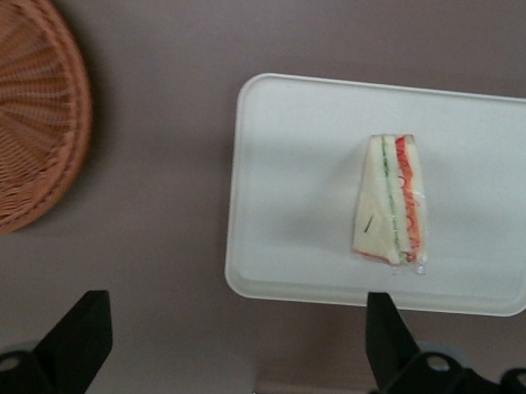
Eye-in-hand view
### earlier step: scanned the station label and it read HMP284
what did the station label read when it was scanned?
HMP284

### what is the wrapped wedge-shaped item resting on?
the white rectangular tray

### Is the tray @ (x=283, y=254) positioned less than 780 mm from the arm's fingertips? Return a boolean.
True

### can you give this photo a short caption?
robot gripper over a sandwich on a tray

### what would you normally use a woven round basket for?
it's normally used for holding or serving things like bread or fruit.

